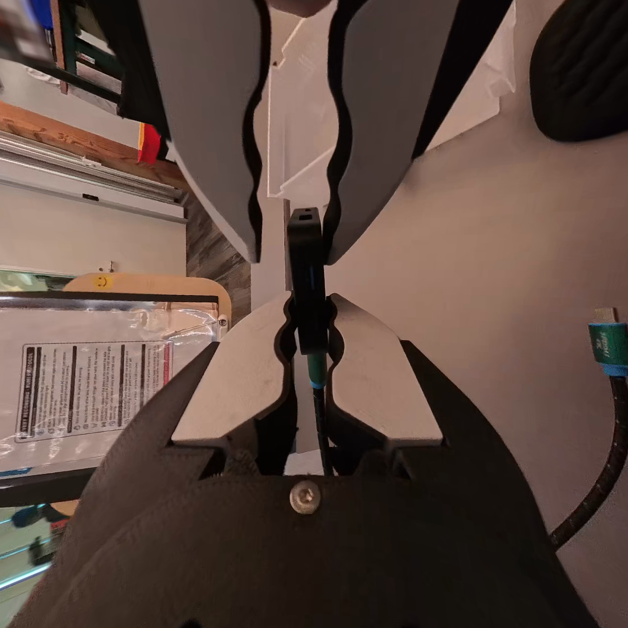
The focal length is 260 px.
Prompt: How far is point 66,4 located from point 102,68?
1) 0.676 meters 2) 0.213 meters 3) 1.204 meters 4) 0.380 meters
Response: 1

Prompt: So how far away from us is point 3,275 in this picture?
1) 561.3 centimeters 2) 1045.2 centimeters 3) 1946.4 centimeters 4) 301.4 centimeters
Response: 4

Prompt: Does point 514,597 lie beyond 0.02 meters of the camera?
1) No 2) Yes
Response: 2

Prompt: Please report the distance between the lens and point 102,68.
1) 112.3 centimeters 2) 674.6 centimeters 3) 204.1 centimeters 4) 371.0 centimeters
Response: 3

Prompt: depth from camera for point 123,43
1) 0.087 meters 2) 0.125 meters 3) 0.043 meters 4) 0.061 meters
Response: 4

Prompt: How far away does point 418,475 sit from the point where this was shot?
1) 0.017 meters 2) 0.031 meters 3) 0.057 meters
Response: 3

